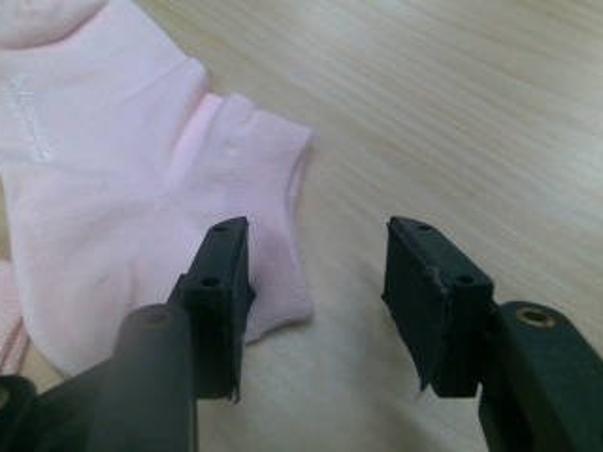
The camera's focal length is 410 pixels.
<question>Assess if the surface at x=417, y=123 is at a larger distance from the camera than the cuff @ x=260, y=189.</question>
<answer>Yes</answer>
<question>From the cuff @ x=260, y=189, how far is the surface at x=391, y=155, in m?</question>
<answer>0.05 metres or so.</answer>
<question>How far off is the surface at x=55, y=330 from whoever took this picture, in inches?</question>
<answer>Somewhere near 4 inches.</answer>
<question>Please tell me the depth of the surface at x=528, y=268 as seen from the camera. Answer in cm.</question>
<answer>The camera is 12 centimetres from the surface at x=528, y=268.</answer>
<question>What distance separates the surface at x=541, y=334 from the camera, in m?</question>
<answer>About 0.06 metres from the camera.</answer>
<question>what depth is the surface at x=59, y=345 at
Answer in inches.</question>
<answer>That's 4 inches.</answer>
